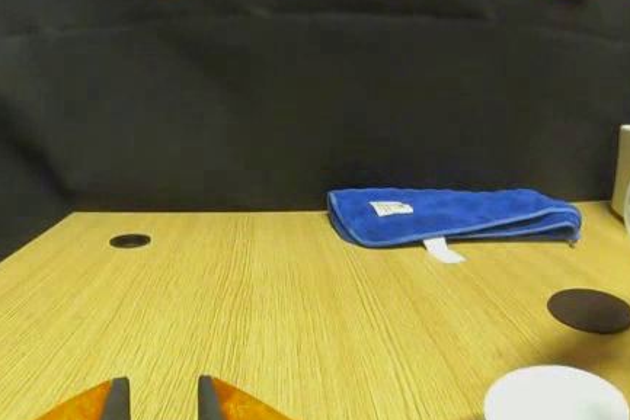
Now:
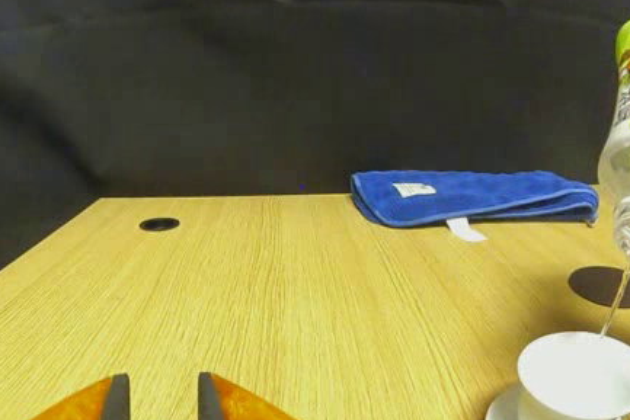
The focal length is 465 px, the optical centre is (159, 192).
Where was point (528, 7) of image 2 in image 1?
[513, 21]
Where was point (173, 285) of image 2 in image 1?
[138, 305]
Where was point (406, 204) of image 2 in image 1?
[382, 223]
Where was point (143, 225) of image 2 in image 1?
[113, 242]
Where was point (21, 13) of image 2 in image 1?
out of view
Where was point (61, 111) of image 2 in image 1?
[35, 122]
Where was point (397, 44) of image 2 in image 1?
[377, 58]
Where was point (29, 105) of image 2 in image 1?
[3, 116]
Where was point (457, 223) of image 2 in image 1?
[434, 243]
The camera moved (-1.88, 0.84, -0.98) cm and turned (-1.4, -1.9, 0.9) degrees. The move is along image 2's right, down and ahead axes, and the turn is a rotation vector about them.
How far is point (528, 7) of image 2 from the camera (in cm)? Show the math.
In image 1: (513, 21)
Lens distortion: too large to triangulate
Depth by eye ≈ 47.4 cm
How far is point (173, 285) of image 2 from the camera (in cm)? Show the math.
In image 1: (138, 305)
Lens distortion: too large to triangulate
Depth by eye ≈ 45.8 cm
